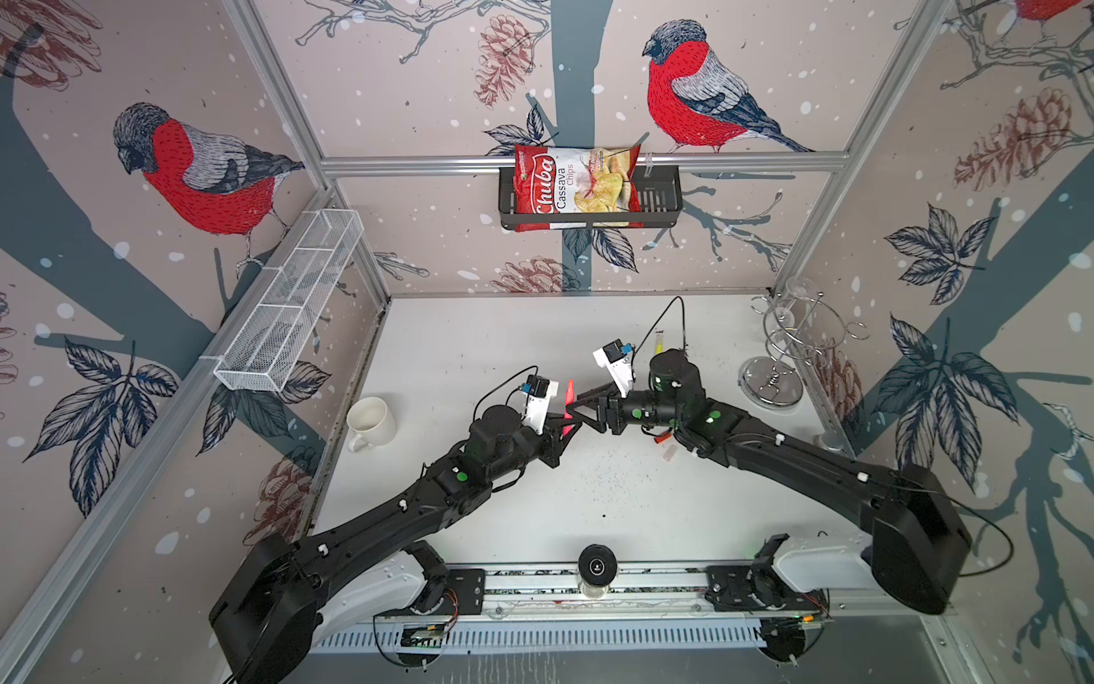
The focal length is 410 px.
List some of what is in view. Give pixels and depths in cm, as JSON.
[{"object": "white ceramic mug", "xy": [372, 422], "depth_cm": 88.6}, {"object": "white wire mesh shelf", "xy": [265, 349], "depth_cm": 71.7}, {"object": "aluminium frame crossbar", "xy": [329, 164], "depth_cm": 93.7}, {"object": "chrome spiral glass holder", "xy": [805, 329], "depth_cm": 114.1}, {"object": "black round knob on rail", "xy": [597, 564], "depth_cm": 67.2}, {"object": "red cassava chips bag", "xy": [548, 179], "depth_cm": 89.1}]
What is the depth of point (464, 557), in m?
0.797
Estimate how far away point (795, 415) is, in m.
0.979
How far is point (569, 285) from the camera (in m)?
1.258
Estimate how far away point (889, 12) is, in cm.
75.5
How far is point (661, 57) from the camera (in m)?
0.821
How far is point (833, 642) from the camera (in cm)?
70.2
